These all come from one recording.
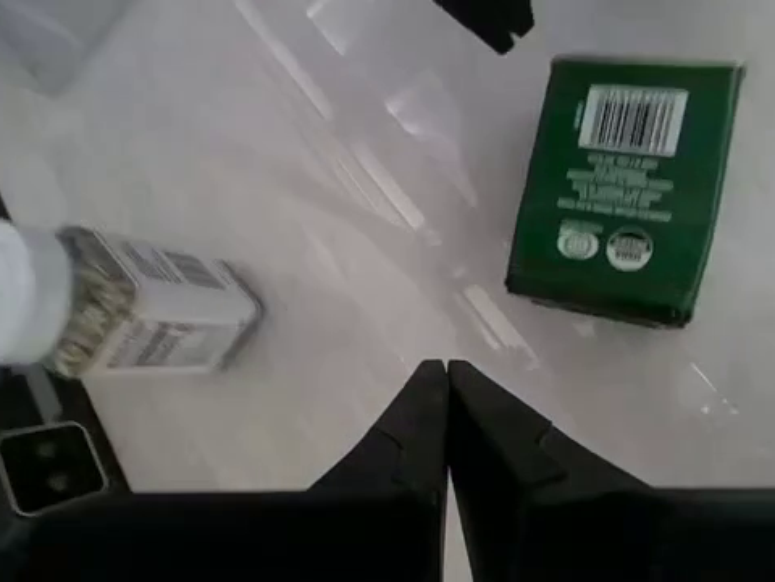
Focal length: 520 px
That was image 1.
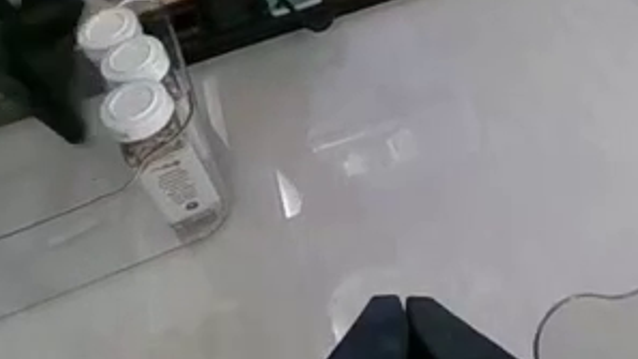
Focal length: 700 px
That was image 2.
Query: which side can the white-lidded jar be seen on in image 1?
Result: left
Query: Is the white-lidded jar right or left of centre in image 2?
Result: left
